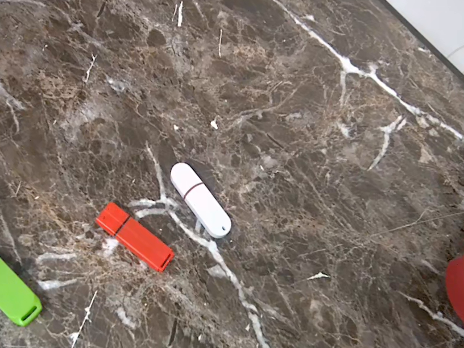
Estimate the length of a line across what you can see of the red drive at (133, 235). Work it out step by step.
Actual size ≈ 5.5 cm
Opposite edges: (102, 211), (168, 263)
Apparent size = √((168 - 102)² + (263 - 211)²) = 84 px
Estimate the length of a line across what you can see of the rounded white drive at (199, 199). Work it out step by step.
Actual size ≈ 6.0 cm
Opposite edges: (174, 165), (225, 234)
Apparent size = √((225 - 174)² + (234 - 165)²) = 86 px
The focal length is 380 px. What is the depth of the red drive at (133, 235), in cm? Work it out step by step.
Distance = focal length × actual size / apparent size = 380 × 5.5 / 84 = 24.9 cm
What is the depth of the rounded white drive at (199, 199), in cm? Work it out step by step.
Distance = focal length × actual size / apparent size = 380 × 6.0 / 86 = 26.5 cm
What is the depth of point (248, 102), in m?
0.320
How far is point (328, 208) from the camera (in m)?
0.304
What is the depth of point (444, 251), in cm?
31.6
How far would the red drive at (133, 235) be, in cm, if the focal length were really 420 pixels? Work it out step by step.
Distance = focal length × actual size / apparent size = 420 × 5.5 / 84 = 27.5 cm
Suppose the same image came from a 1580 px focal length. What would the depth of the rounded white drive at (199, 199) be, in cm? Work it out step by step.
Distance = focal length × actual size / apparent size = 1580 × 6.0 / 86 = 110.2 cm
